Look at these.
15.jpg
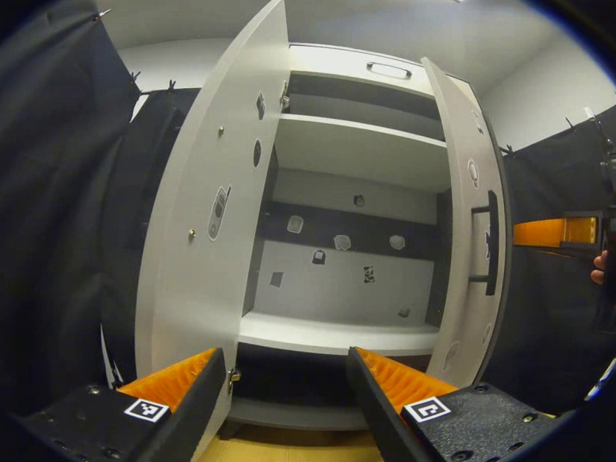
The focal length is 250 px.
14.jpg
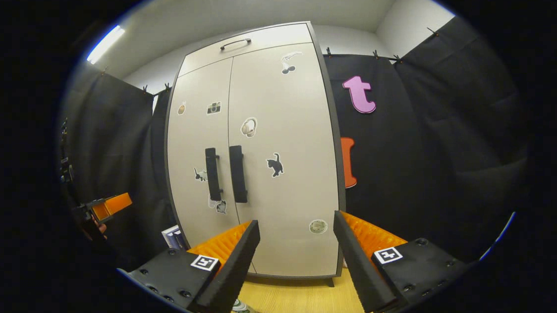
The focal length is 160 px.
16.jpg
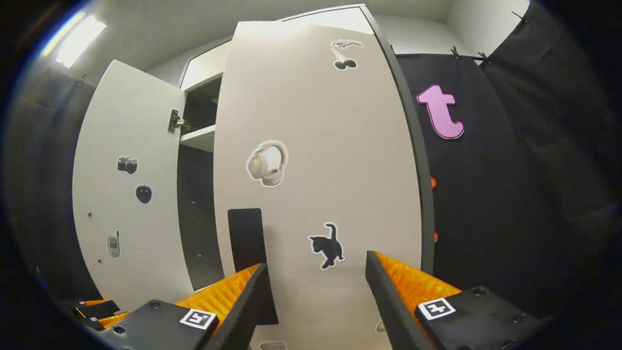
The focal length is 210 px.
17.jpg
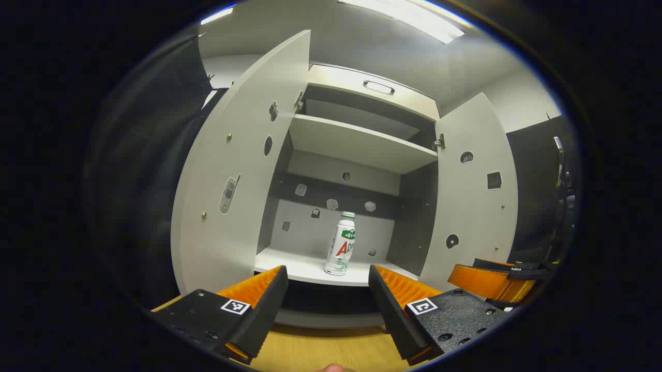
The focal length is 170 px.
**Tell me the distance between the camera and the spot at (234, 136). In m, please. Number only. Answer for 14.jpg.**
0.373

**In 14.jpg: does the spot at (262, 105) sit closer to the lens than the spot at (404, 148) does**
Yes

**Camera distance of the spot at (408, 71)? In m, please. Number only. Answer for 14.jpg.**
0.634

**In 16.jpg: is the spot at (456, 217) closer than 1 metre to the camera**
Yes

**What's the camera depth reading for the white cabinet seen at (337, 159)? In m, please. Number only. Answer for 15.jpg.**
0.594

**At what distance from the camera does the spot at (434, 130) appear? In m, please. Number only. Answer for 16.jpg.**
0.721

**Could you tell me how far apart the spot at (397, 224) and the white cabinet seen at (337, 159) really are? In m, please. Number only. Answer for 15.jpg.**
0.267

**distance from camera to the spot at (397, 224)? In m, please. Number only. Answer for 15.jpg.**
0.676

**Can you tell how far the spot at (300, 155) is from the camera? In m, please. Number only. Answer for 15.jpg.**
0.603

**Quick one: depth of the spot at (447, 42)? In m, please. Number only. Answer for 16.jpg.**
1.055

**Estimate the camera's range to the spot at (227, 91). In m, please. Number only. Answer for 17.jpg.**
0.126

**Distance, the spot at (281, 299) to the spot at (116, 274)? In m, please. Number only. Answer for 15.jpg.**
0.601

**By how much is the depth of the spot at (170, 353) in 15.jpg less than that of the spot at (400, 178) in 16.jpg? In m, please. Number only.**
0.115

